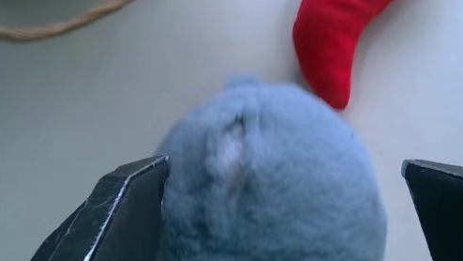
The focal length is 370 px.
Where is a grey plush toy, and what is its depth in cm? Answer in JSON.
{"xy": [275, 214], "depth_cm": 9.3}
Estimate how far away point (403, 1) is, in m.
0.181
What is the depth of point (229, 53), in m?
0.186
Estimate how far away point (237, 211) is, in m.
0.092
